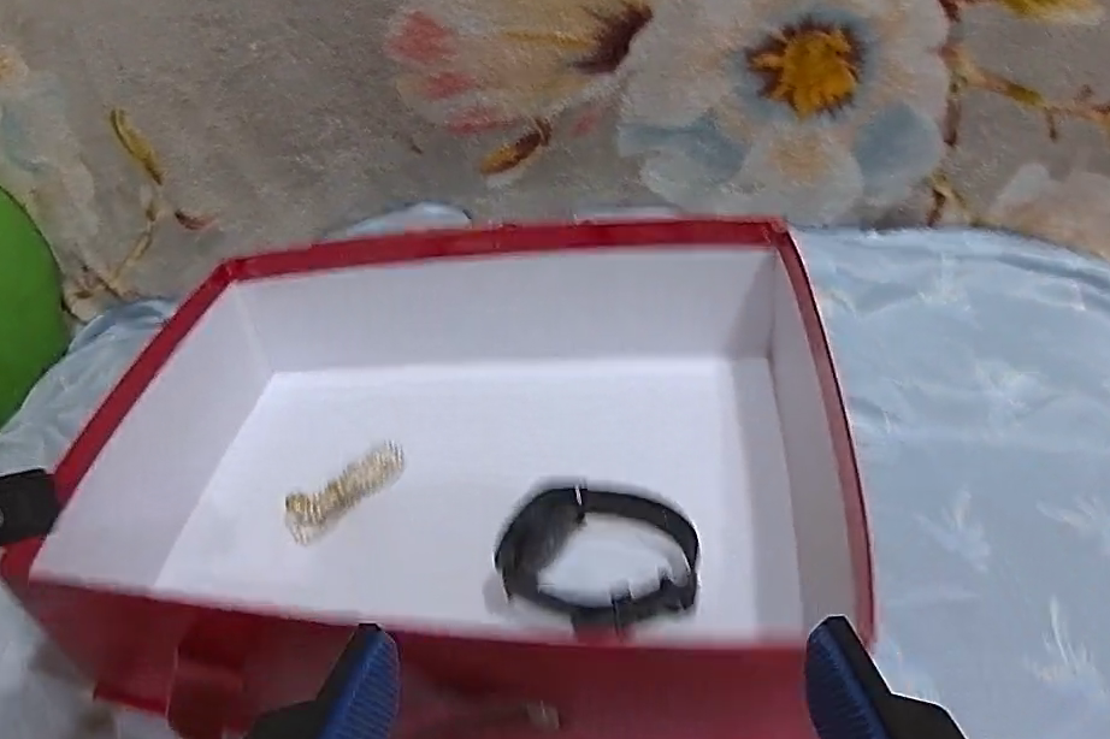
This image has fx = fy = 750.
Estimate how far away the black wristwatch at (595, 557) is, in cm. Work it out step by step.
Real span ≈ 8.7 cm
Edge pixels: (496, 554), (696, 561)
Span in pixels = √((696 - 496)² + (561 - 554)²) = 200 px
Distance from the camera = focal length · real span / span in pixels = 750 · 8.7 / 200 = 32.6 cm
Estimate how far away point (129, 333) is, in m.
0.52
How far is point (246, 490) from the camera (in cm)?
37.9
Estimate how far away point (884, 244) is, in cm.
45.6
